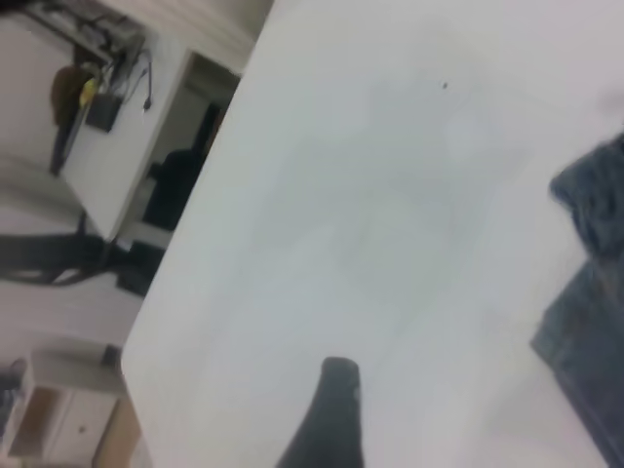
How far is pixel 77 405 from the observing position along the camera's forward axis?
290.9 cm

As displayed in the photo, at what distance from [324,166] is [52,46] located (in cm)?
227.5

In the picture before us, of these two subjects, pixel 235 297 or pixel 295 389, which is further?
pixel 235 297

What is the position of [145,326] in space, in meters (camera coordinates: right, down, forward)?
(-0.193, 0.104, 0.714)

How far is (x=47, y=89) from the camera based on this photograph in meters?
2.491

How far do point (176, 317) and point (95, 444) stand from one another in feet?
9.040

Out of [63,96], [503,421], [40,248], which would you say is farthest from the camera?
[63,96]

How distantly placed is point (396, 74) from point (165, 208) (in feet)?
3.924

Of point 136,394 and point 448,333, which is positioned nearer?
point 448,333

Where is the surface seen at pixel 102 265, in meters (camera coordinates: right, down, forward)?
(-0.564, 0.073, 1.651)

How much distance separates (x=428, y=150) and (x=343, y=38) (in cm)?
19.3

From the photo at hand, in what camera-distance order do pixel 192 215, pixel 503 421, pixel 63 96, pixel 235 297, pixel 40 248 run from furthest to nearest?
pixel 63 96
pixel 40 248
pixel 192 215
pixel 235 297
pixel 503 421

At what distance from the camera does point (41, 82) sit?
246.5cm

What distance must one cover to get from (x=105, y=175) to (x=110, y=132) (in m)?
0.185

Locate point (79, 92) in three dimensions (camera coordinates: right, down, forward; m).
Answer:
(-0.896, -0.582, 2.360)

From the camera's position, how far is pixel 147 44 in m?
1.755

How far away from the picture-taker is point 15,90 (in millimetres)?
2462

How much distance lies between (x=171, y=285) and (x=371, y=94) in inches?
13.74

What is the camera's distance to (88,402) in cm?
292.1

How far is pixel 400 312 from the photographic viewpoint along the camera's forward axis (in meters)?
0.364

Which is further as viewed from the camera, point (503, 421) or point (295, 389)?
point (295, 389)

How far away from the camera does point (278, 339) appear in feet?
1.536

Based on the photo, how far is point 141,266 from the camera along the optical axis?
65.71 inches
